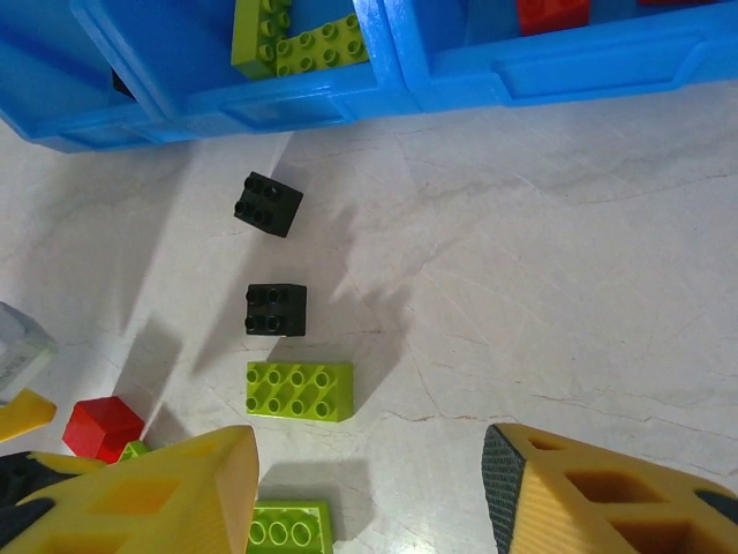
(1) With the camera's rightward direction counted as positive, is the sideways correction the gripper needs to line up with the lime brick located at x=262, y=22 positive or negative?
Options: negative | positive
Solution: negative
(2) For an observer opposite the camera and looking at it, does the lime-green brick located at x=295, y=391 appear to the right of the red cube located at x=104, y=424?
Options: no | yes
Solution: no
(3) Would the red cube located at x=104, y=424 be on the left or right hand side of a person looking over the camera's shoulder?
Options: left | right
Solution: left
